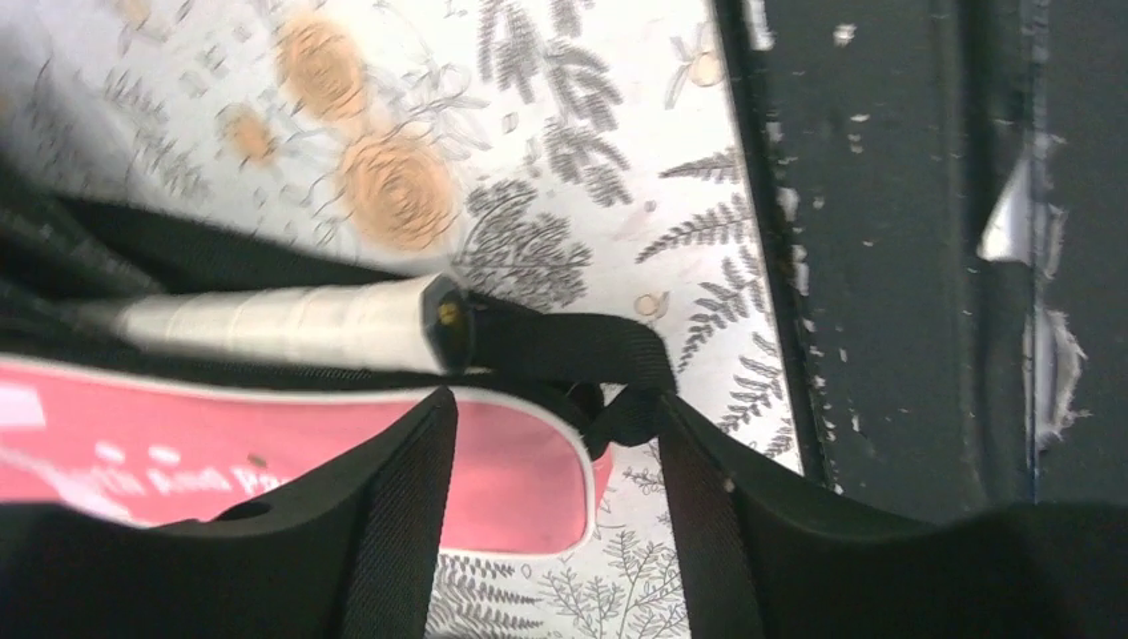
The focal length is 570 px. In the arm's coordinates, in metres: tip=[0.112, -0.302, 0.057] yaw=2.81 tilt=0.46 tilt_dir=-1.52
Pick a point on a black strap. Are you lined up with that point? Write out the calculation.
Black strap: pixel (571, 348)
Spot straight below the gripper: (582, 330)
Error right in the picture ≈ -0.003 m
Error up in the picture ≈ -0.004 m
Picture right, in the arm's axes = (cos(yaw), sin(yaw)) = (cos(2.81), sin(2.81)) = (-0.946, 0.326)
Picture up, in the arm's axes = (-sin(yaw), cos(yaw)) = (-0.326, -0.946)
Move = error right × picture right + error up × picture up = -0.003 × (-0.946, 0.326) + (-0.004) × (-0.326, -0.946) = (0.004, 0.003) m
Goal = tip + move = (0.112, -0.302) + (0.004, 0.003) = (0.116, -0.299) m
Distance to move = √(0.004² + 0.003²) = 0.005 m
Lined up (within 0.02 m)? 0.005 < 0.02, so yes
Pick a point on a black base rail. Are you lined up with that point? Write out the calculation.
Black base rail: pixel (918, 241)
Spot straight below the gripper: (582, 330)
Error right in the picture ≈ 0.095 m
Error up in the picture ≈ 0.033 m
Picture right, in the arm's axes = (cos(yaw), sin(yaw)) = (cos(2.81), sin(2.81)) = (-0.946, 0.326)
Picture up, in the arm's axes = (-sin(yaw), cos(yaw)) = (-0.326, -0.946)
Move = error right × picture right + error up × picture up = 0.095 × (-0.946, 0.326) + 0.033 × (-0.326, -0.946) = (-0.101, 0.000) m
Goal = tip + move = (0.112, -0.302) + (-0.101, 0.000) = (0.011, -0.302) m
Distance to move = √((-0.101)² + 0.000²) = 0.101 m
Lined up (within 0.02 m)? 0.101 ≥ 0.02, so no
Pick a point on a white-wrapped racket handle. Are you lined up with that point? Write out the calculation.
White-wrapped racket handle: pixel (266, 326)
Spot straight below the gripper: (582, 330)
Error right in the picture ≈ -0.094 m
Error up in the picture ≈ 0.006 m
Picture right, in the arm's axes = (cos(yaw), sin(yaw)) = (cos(2.81), sin(2.81)) = (-0.946, 0.326)
Picture up, in the arm's axes = (-sin(yaw), cos(yaw)) = (-0.326, -0.946)
Move = error right × picture right + error up × picture up = -0.094 × (-0.946, 0.326) + 0.006 × (-0.326, -0.946) = (0.087, -0.036) m
Goal = tip + move = (0.112, -0.302) + (0.087, -0.036) = (0.199, -0.338) m
Distance to move = √(0.087² + (-0.036)²) = 0.094 m
Lined up (within 0.02 m)? 0.094 ≥ 0.02, so no
